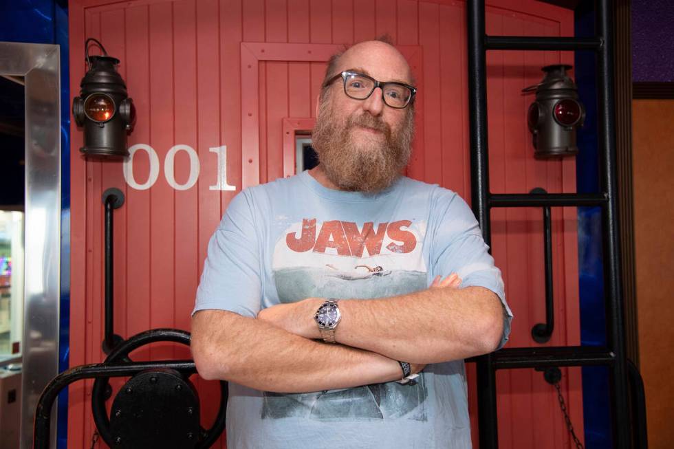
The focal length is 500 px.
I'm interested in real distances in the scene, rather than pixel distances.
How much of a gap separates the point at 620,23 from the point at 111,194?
90.7 inches

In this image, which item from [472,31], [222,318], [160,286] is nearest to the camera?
[222,318]

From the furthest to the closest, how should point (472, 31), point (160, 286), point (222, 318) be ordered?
point (160, 286) > point (472, 31) > point (222, 318)

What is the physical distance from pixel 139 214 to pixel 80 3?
91cm

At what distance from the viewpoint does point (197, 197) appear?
2135mm

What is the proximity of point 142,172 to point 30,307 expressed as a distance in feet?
2.32

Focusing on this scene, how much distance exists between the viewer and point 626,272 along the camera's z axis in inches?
86.0

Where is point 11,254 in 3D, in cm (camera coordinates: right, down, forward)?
(-305, 28, 469)

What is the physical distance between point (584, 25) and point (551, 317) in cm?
130

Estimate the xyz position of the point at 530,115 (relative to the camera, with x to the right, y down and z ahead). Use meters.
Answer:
(0.85, -0.47, 2.19)

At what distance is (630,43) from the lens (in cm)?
218

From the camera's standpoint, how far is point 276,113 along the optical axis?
2.15 m

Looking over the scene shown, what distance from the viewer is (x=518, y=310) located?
2244mm

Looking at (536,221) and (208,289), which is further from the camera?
(536,221)

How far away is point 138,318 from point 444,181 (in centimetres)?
144

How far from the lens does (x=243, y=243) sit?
138 cm

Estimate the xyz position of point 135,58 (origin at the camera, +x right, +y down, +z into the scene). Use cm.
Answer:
(-85, -70, 212)

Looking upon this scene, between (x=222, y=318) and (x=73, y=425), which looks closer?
(x=222, y=318)

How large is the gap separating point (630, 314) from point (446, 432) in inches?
52.6

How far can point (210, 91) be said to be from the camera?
214cm

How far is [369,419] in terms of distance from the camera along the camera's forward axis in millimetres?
1278

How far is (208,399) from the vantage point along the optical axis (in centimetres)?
213
